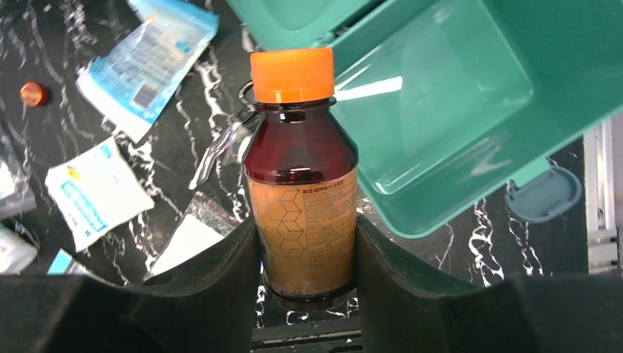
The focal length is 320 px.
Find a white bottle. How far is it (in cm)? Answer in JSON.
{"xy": [18, 253], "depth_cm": 37.0}
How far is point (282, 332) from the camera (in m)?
0.401
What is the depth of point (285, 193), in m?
0.108
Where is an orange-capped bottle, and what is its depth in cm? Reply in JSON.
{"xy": [301, 158], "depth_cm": 10.5}
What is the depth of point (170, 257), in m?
0.387
